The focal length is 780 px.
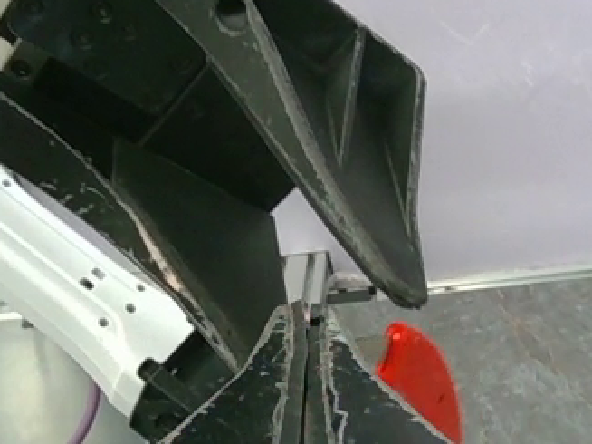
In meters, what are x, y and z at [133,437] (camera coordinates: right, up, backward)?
(-0.130, -0.172, -0.627)

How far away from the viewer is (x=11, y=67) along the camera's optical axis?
217mm

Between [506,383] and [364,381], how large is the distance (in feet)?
1.72

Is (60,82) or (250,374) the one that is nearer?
(250,374)

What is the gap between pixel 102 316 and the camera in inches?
18.26

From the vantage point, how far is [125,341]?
45.5 centimetres

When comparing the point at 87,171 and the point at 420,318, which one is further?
the point at 420,318

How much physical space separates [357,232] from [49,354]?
0.63 m

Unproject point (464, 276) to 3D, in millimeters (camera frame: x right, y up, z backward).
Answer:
(170, -55, -785)

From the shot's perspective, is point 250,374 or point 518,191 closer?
point 250,374

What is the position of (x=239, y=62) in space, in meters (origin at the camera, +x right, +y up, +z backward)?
(-0.013, 0.037, -0.186)

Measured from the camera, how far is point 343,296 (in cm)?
74.8

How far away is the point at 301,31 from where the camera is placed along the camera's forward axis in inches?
8.33

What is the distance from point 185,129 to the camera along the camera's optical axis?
23.3cm

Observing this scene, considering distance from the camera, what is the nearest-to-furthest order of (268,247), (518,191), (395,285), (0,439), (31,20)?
(395,285) < (31,20) < (268,247) < (0,439) < (518,191)

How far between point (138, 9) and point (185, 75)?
23mm

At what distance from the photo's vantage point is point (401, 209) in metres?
0.20

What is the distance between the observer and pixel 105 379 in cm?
46.3

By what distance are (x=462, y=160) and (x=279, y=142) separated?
569mm

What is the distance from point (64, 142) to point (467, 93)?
53.2 cm

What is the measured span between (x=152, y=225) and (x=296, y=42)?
0.06 m

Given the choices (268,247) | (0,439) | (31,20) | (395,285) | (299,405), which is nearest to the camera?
(299,405)

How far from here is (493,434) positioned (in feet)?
1.81
